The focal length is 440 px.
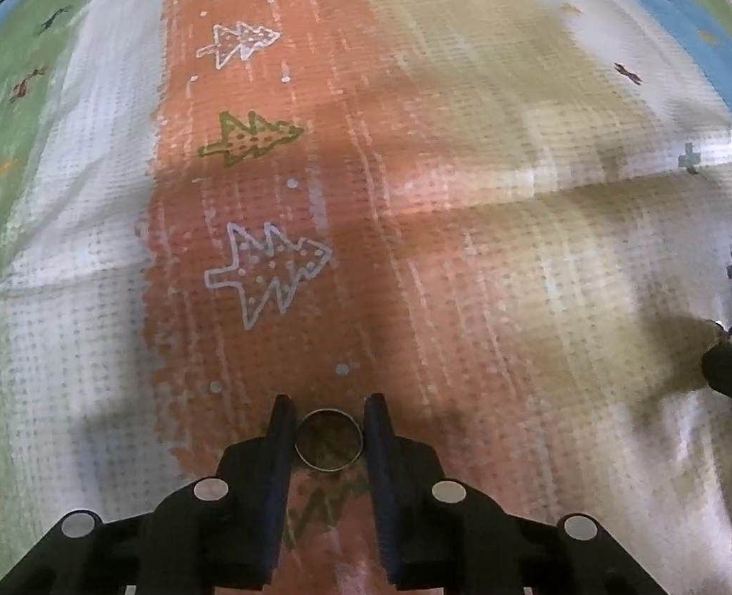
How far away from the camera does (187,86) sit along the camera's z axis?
0.564 ft

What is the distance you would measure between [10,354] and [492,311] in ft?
0.561

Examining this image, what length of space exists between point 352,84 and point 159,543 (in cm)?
17.5

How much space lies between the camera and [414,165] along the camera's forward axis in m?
0.152

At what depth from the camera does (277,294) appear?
0.135 m

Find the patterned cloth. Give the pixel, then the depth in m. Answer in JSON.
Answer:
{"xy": [462, 118], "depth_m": 0.161}

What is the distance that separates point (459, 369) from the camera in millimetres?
127

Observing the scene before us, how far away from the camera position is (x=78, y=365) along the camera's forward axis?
12.1cm

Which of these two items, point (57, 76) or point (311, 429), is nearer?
point (311, 429)

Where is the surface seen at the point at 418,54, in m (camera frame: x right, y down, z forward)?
(0.026, -0.111, 0.177)

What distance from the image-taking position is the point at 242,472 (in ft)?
0.259

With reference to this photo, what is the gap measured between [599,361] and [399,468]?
0.082 meters

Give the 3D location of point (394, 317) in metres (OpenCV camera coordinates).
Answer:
(0.009, 0.006, 0.132)

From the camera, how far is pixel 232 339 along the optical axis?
0.129 metres

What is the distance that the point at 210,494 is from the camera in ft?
0.221

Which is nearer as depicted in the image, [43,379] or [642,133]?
[43,379]

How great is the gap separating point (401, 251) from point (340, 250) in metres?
0.020

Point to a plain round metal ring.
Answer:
[328, 439]

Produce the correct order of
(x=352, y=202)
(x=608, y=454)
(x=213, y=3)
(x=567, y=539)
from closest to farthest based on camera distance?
(x=567, y=539) → (x=608, y=454) → (x=352, y=202) → (x=213, y=3)
